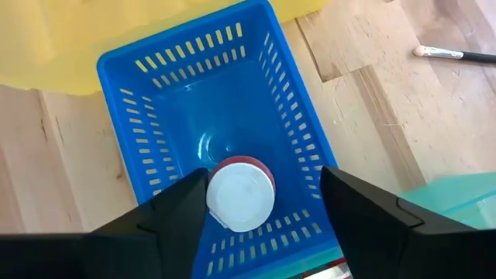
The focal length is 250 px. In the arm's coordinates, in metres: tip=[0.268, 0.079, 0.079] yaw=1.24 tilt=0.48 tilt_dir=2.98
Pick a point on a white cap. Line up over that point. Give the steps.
White cap: at (241, 193)
Going straight down, the gripper lands at: (271, 180)
Error right in the image ≈ -0.012 m
Error up in the image ≈ -0.005 m
Image right, in the arm's axes = (cos(yaw), sin(yaw)) = (cos(1.24), sin(1.24)) = (0.325, 0.946)
Image up, in the arm's axes = (-sin(yaw), cos(yaw)) = (-0.946, 0.325)
Move = error right · image right + error up · image up = -0.012 · (0.325, 0.946) + (-0.005) · (-0.946, 0.325) = (0.001, -0.013) m
Target = tip + move = (0.268, 0.079) + (0.001, -0.013) = (0.269, 0.066) m
Length of the move = √(0.001² + (-0.013)²) = 0.013 m
Lined up to begin with (within 0.02 m)? 0.013 < 0.02, so yes
